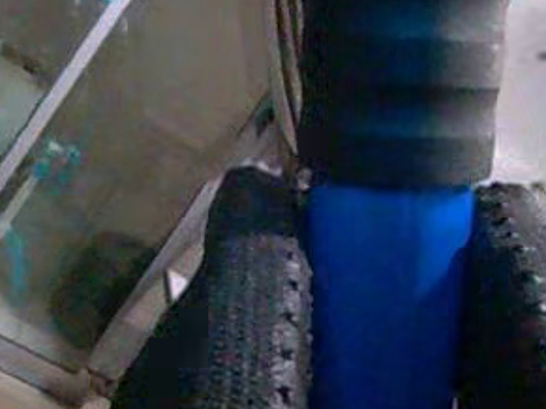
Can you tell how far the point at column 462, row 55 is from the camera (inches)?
3.0 in from the camera.

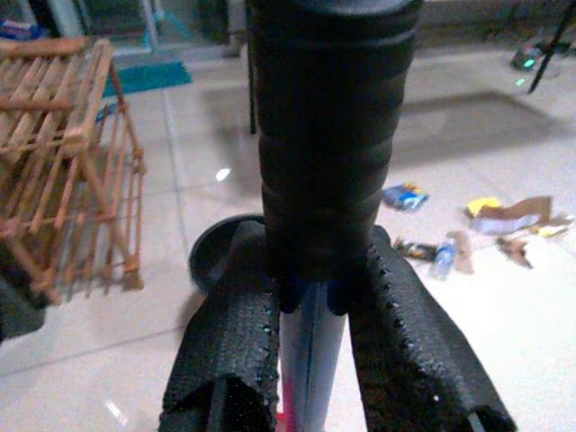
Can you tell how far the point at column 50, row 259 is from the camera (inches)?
37.4 in from the camera.

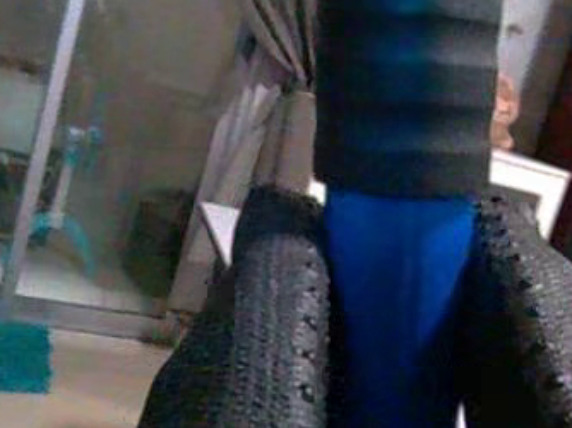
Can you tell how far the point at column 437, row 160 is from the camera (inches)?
2.9 in from the camera.

